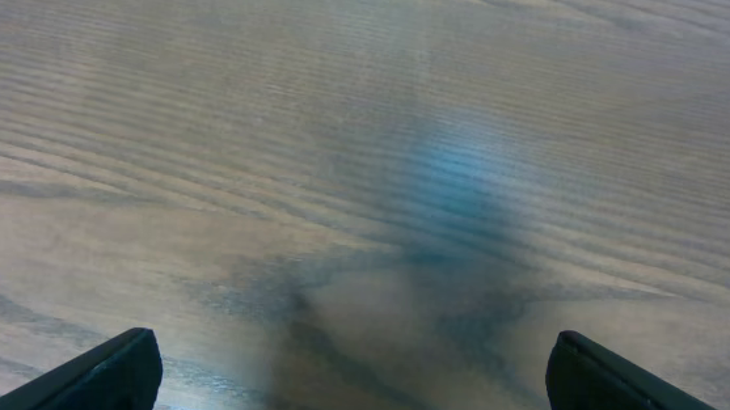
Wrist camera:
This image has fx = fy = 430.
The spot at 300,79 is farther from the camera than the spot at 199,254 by 4.7 centimetres.
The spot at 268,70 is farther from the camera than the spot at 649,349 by 5.0 centimetres.
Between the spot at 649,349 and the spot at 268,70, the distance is 24.3 centimetres.
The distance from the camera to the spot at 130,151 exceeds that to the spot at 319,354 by 3.3 centimetres.
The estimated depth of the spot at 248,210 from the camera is 21.1 centimetres.
